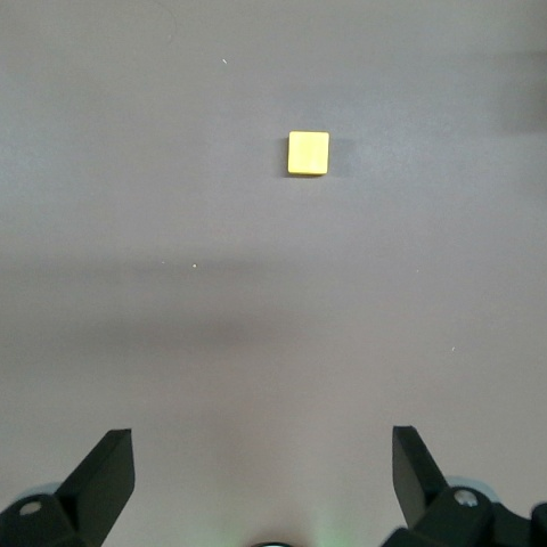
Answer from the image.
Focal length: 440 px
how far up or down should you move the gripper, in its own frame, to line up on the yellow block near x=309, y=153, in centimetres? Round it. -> up 17
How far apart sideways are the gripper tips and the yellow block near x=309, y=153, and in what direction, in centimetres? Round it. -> right 4
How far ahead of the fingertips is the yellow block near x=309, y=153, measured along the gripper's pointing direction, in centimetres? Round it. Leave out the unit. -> 41
